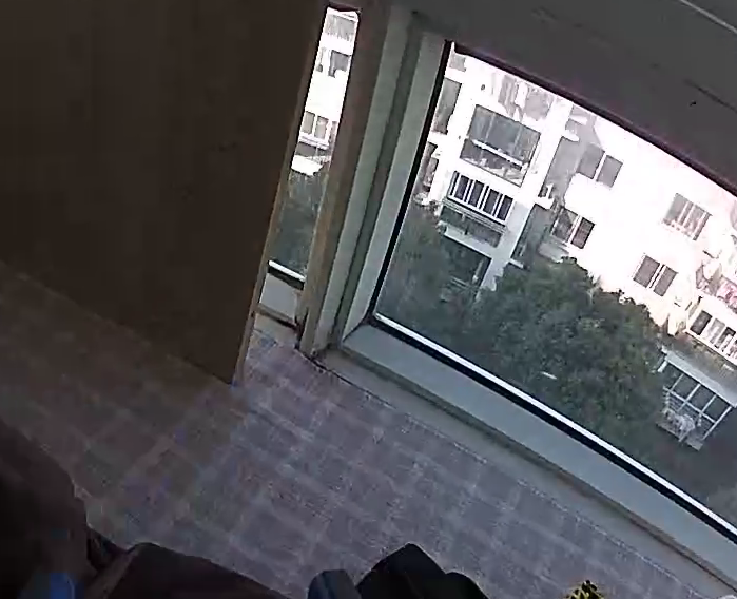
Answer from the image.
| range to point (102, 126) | 22.2in |
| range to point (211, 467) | 22.4in |
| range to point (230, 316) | 24.4in |
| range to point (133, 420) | 23.0in |
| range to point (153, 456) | 22.1in |
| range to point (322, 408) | 26.2in |
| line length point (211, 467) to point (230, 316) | 5.8in |
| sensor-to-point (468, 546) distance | 22.9in |
